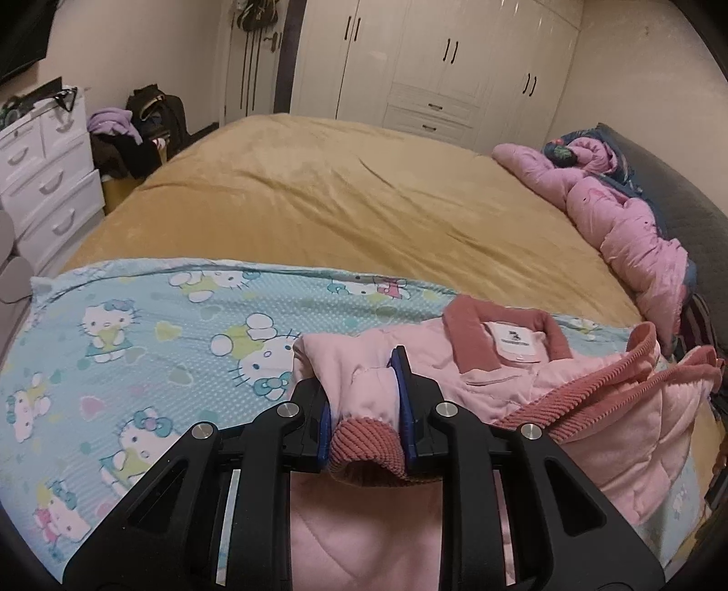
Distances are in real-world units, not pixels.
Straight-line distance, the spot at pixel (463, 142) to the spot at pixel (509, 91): 0.71 metres.
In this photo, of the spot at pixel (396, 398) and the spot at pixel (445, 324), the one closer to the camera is the spot at pixel (396, 398).
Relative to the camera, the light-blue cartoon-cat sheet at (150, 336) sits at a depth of 0.27 metres.
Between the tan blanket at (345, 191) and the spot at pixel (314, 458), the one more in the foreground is the spot at pixel (314, 458).
